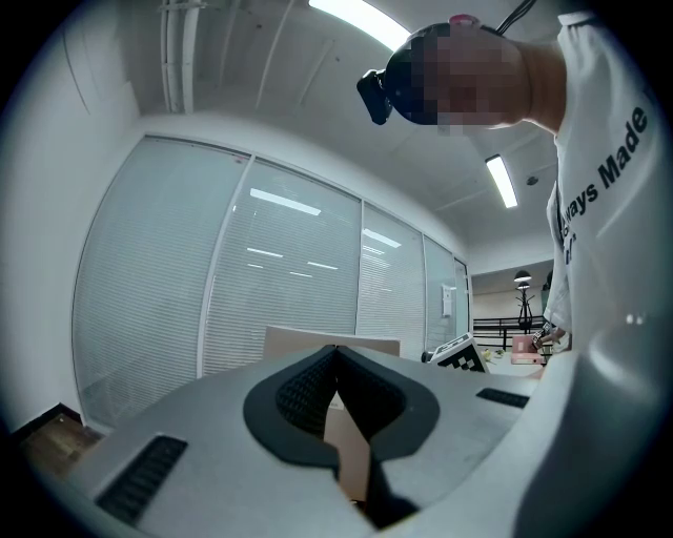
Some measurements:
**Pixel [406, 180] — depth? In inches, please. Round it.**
91

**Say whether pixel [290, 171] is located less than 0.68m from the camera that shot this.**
No

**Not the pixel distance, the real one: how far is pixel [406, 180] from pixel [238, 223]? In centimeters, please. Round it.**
253

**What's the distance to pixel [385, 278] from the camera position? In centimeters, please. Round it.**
158

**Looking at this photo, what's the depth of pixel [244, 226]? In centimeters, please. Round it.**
100

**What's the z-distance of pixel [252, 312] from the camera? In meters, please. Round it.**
0.94

